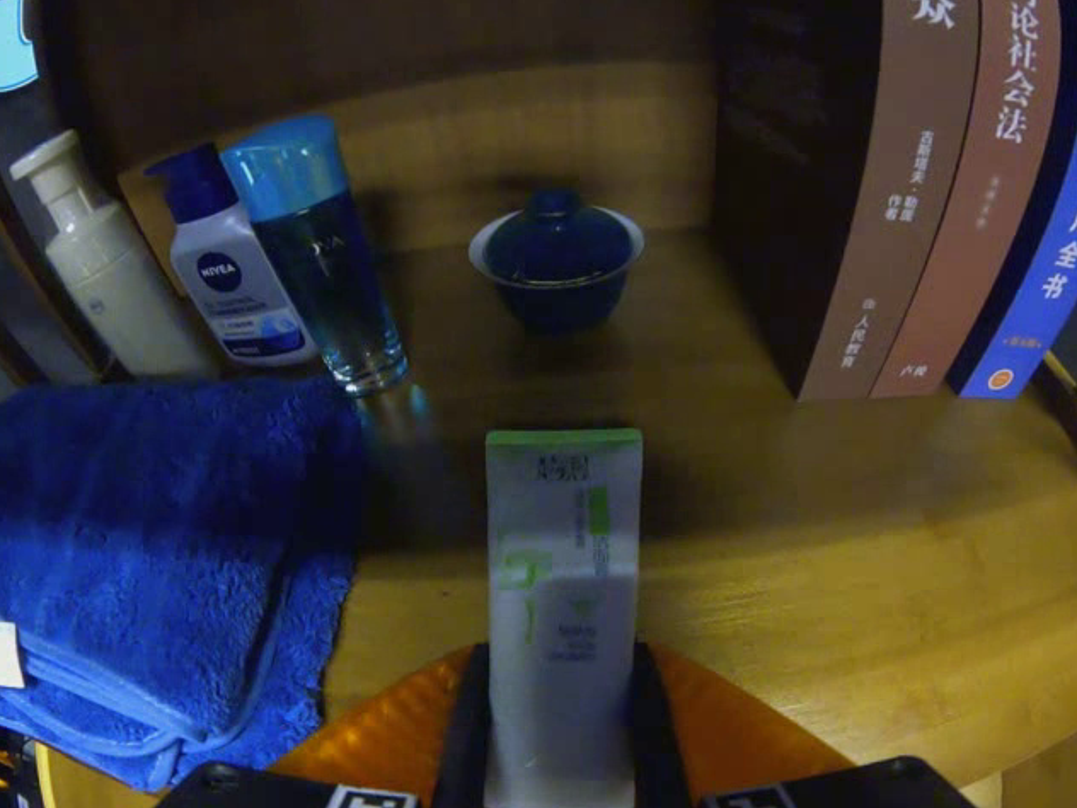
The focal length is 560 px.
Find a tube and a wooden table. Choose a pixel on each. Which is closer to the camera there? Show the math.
Tube: at (563, 600), depth ≈ 11.8 cm
Wooden table: at (825, 566), depth ≈ 16.8 cm
Comparison: 11.8 < 16.8
Closer to the camera: tube
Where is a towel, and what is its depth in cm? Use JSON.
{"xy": [143, 566], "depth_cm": 11.7}
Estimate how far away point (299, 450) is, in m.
0.155
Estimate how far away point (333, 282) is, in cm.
18.9
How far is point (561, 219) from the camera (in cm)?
21.5
